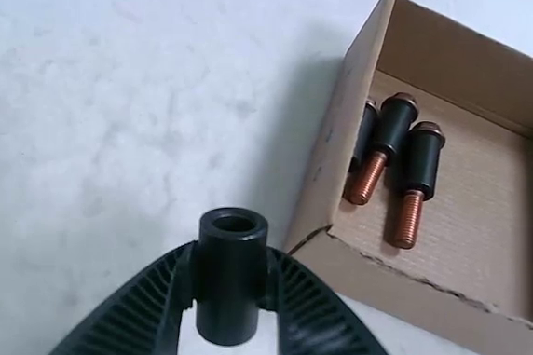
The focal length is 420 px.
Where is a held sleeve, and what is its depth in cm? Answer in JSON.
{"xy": [232, 280], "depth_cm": 11.7}
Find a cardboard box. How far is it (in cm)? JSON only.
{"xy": [347, 131], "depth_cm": 17.4}
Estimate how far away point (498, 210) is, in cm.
23.1
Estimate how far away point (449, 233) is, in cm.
21.8
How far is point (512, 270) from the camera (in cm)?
21.5
